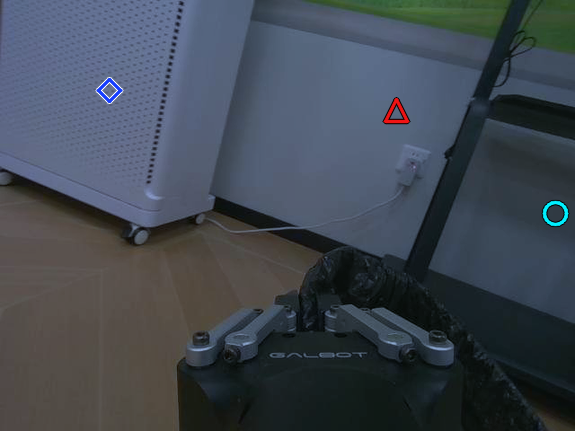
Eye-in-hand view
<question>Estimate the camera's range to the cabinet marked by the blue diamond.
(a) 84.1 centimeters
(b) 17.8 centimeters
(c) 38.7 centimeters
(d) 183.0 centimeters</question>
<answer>(a)</answer>
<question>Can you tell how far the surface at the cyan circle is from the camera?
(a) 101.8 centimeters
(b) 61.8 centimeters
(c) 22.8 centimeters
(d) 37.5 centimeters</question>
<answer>(a)</answer>
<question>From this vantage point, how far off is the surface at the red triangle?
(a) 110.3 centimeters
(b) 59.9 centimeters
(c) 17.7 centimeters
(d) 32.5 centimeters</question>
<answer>(a)</answer>
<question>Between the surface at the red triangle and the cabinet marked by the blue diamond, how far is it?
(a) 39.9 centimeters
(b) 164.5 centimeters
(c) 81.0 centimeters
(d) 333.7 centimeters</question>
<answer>(c)</answer>
